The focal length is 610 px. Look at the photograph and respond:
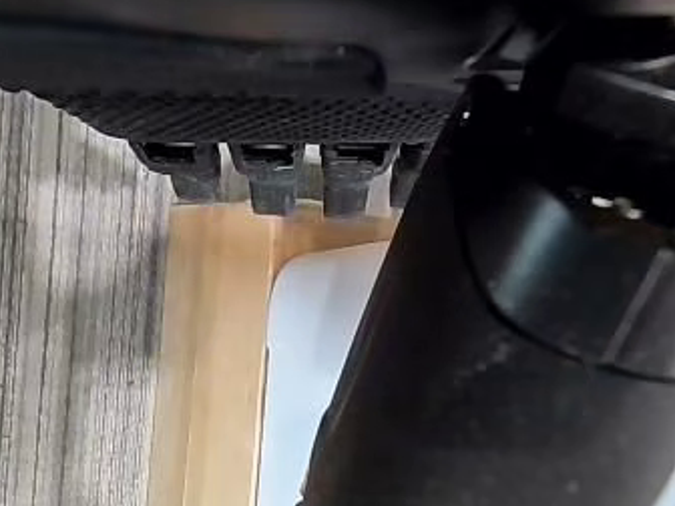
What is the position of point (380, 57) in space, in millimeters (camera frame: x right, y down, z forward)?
(5, -21, 65)

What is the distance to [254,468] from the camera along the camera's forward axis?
0.46m

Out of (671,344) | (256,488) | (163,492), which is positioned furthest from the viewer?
(163,492)

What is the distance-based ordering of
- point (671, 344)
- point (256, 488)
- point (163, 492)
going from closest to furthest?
point (671, 344) < point (256, 488) < point (163, 492)

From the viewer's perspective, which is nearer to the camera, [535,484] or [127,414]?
[535,484]

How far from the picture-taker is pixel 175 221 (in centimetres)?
57.2

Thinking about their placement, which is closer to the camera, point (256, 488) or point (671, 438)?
point (671, 438)

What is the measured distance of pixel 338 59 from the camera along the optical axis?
0.216 ft

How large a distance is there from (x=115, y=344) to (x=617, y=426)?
0.54m

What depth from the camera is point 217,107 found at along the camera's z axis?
0.10m

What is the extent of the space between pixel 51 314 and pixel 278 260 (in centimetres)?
21.7

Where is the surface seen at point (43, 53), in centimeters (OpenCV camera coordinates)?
(-3.1, -2.1, 6.3)

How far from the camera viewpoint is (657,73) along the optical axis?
0.06 metres

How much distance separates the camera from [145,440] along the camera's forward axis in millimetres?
578

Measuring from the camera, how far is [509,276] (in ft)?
0.22

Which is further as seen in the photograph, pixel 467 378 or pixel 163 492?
pixel 163 492

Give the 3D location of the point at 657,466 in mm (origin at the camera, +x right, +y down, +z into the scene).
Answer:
(37, 25, 72)

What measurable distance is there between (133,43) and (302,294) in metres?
0.37

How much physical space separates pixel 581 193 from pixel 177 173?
0.12 metres

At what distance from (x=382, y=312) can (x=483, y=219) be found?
0.064ft

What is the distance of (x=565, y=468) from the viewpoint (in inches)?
2.81

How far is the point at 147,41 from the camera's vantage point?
61mm

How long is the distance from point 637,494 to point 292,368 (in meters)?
0.37
